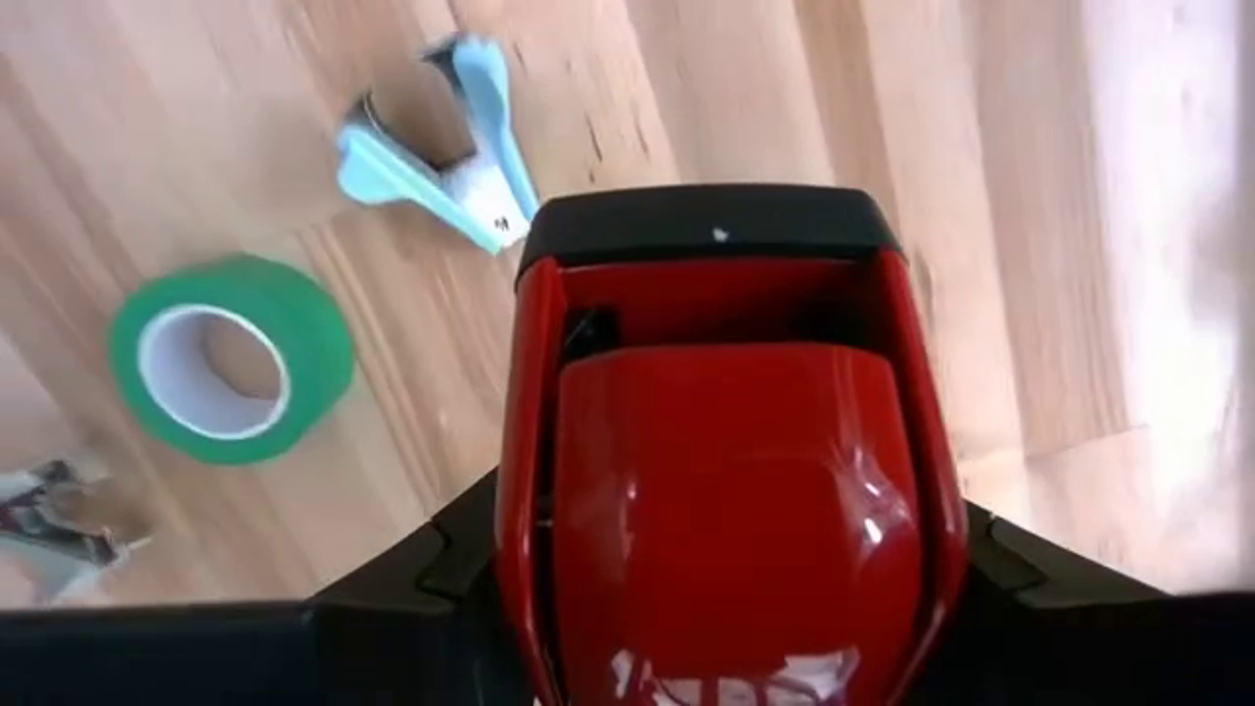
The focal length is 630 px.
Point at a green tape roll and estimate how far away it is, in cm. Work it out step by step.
Pixel: (228, 428)
Opposite edges: (126, 397), (345, 324)
Span in the image = √((345 - 126)² + (397 - 324)²) = 231 px
Actual span ≈ 7.1 cm
Distance from the camera = focal length · actual span / span in the image = 630 · 7.1 / 231 = 19.4 cm
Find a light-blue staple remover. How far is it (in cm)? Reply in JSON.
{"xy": [481, 195], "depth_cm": 18.4}
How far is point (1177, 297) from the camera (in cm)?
21.8
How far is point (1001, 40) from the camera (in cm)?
18.3
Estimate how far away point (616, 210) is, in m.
0.080
